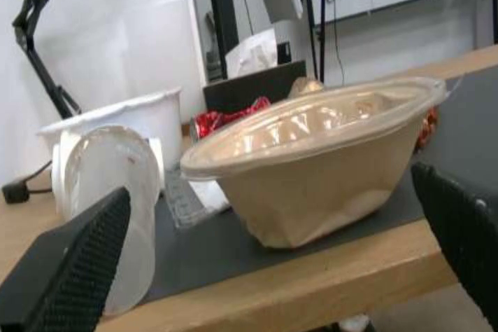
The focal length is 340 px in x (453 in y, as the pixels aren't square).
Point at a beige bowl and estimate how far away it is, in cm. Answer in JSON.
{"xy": [313, 162], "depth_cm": 20.9}
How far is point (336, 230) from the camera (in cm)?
26.0
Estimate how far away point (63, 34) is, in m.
0.777
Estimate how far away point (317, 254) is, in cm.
23.9
